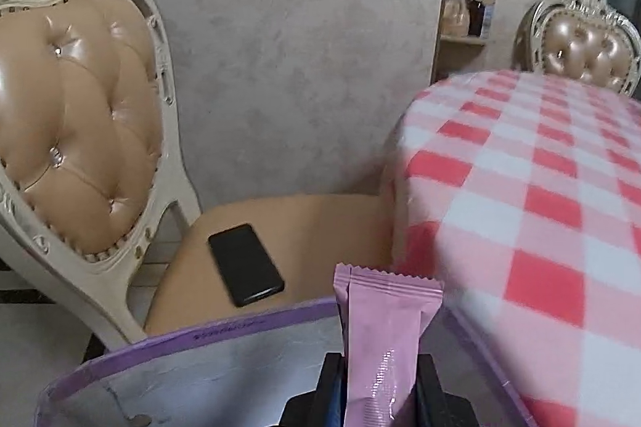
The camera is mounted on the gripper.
Which horizontal direction does the red-and-white checked cloth at (575, 231) take toward the black phone in this image, right or left?
(A) right
(B) left
Answer: (B) left
I'm curious, is the black phone wider than 2 inches?
(A) No
(B) Yes
Answer: (B) Yes
Is the red-and-white checked cloth at (575, 231) farther from the camera than the black phone? Pick farther if so, closer if not.
(A) farther
(B) closer
Answer: (B) closer
